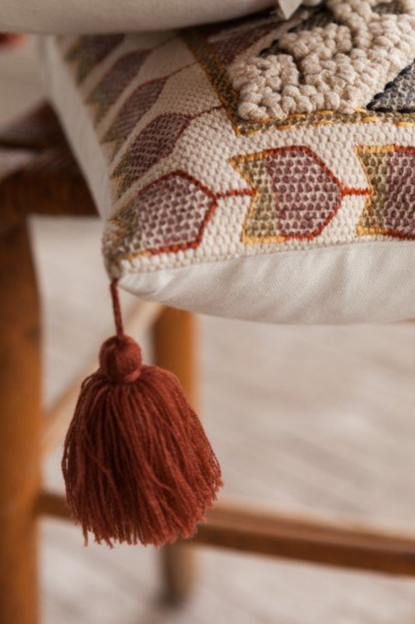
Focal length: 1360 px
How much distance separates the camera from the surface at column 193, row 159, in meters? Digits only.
0.613
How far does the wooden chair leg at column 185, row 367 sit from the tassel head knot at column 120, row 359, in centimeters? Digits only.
58.6
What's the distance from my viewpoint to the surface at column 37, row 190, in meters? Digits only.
0.842
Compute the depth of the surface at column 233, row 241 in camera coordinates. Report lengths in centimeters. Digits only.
60.4
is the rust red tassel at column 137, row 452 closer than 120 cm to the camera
yes
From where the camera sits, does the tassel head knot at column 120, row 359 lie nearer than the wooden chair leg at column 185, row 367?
yes
